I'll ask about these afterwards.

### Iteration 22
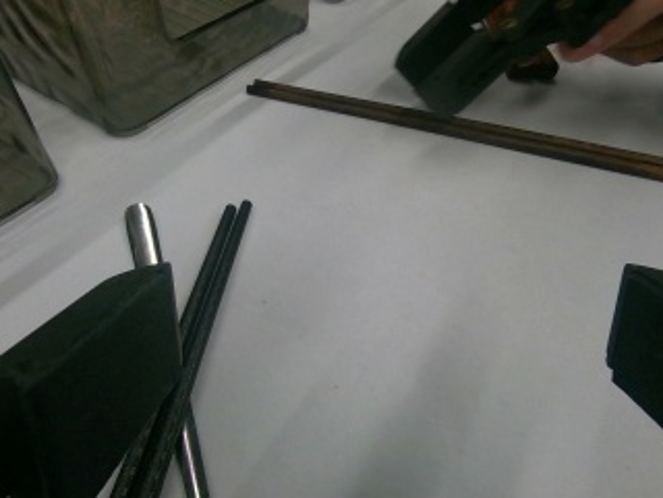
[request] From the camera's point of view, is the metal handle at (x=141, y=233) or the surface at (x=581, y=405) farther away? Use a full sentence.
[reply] Comparing the metal handle at (x=141, y=233) and the surface at (x=581, y=405), the more distant object is the metal handle at (x=141, y=233).
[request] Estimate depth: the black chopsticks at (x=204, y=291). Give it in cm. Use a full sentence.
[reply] The range from the camera to the black chopsticks at (x=204, y=291) is 15.8 cm.
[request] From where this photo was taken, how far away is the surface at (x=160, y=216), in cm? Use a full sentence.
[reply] The scene depth at the surface at (x=160, y=216) is 18.1 cm.
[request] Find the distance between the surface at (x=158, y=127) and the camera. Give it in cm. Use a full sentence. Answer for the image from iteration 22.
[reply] The camera's distance to the surface at (x=158, y=127) comes out to 21.3 cm.

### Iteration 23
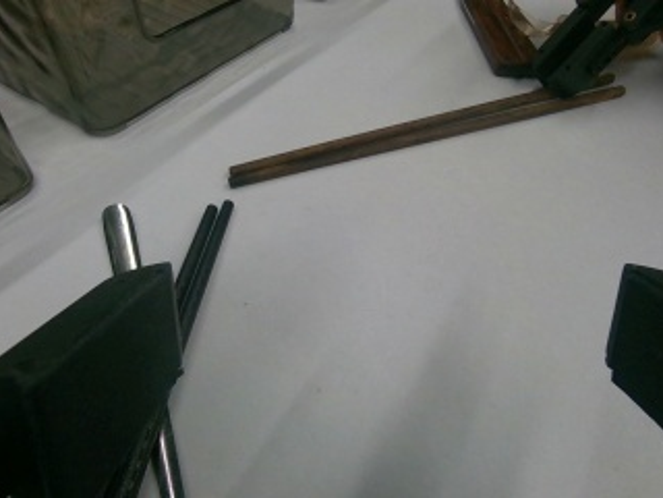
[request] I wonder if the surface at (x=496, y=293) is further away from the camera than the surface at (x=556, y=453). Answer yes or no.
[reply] Yes
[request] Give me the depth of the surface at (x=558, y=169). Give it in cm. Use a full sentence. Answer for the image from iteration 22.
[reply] The scene depth at the surface at (x=558, y=169) is 22.1 cm.
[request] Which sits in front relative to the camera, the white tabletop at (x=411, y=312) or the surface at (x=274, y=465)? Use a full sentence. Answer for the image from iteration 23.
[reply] Between the white tabletop at (x=411, y=312) and the surface at (x=274, y=465), the one closer to the camera is the surface at (x=274, y=465).
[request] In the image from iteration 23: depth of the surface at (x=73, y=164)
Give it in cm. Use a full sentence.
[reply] The camera sees the surface at (x=73, y=164) at a depth of 19.1 cm.
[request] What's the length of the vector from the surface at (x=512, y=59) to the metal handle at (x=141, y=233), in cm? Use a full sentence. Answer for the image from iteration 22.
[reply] As the crow flies, the surface at (x=512, y=59) to the metal handle at (x=141, y=233) is 17.0 cm.
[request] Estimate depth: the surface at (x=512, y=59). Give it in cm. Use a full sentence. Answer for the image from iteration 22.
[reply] The distance from the camera to the surface at (x=512, y=59) is 19.2 cm.
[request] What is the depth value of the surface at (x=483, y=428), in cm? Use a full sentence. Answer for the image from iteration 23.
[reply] The distance between the lens and the surface at (x=483, y=428) is 13.7 cm.
